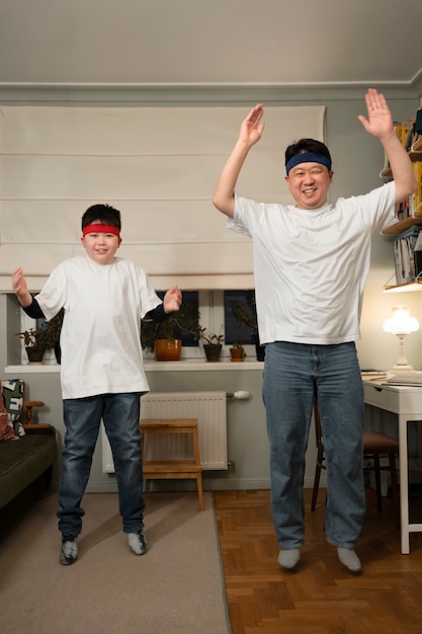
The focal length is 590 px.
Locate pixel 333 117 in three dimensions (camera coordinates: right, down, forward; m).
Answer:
(0.78, -1.26, 3.75)

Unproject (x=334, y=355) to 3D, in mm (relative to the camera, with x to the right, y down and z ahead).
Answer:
(466, 147, 2234)

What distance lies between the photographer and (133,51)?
3289 mm

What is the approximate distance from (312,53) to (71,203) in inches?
64.9

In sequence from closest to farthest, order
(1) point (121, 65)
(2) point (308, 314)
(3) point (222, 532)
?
(2) point (308, 314) → (3) point (222, 532) → (1) point (121, 65)

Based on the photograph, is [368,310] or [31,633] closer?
[31,633]

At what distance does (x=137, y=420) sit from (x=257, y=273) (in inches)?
31.9

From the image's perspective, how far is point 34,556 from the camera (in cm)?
247

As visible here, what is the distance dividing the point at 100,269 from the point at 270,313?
78 cm

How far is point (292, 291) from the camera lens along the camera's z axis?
222 cm

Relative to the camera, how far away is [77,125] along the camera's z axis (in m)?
3.64

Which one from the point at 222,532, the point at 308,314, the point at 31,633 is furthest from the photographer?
the point at 222,532

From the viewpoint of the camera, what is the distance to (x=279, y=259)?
7.37 ft

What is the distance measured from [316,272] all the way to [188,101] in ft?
6.59

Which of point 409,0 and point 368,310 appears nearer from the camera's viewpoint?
point 409,0

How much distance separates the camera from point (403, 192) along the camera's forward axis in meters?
2.21

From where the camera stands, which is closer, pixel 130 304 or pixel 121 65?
pixel 130 304

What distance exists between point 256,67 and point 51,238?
62.7 inches

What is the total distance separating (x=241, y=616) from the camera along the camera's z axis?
75.4 inches

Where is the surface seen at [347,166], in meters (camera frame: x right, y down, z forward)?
(0.86, -0.95, 3.72)

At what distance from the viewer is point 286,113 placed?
12.0 feet

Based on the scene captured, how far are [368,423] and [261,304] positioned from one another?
1.67 metres

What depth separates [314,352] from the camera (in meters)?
2.22
